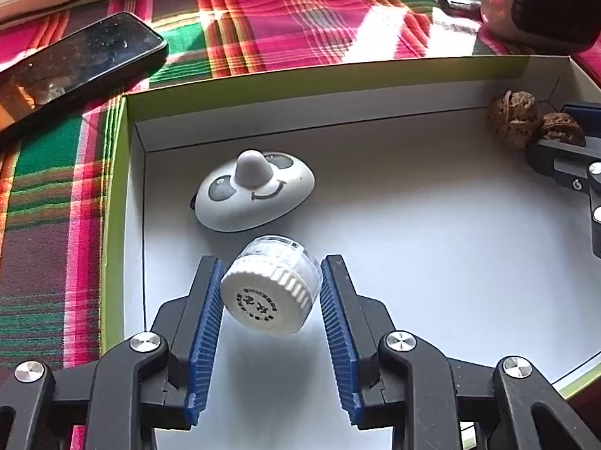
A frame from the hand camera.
Query: Does the small white-capped jar measure less than 5 centimeters from side to side? Yes or no?
Result: Yes
Query: Compare the depth of the small white-capped jar and the smiley gadget. Which is farther? Reply in plain English.
Result: For the small white-capped jar versus the smiley gadget, the deeper object is the smiley gadget.
Query: From the camera, how far is the green-rimmed box? [cm] Roughly is fine. Reply in plain English.
Result: The distance from the camera to the green-rimmed box is 13 centimeters.
Query: How far off is the green-rimmed box at (118,181) from the small white-capped jar at (271,289)? [cm] Roughly is fine. Reply in plain English.
Result: In the real scene, the small white-capped jar and the green-rimmed box are separated by 6 centimeters, point to point.
Query: Please tell me how long the smiley gadget is. [cm] Roughly is fine. Reply in plain English.
Result: The length of the smiley gadget is about 4 centimeters.
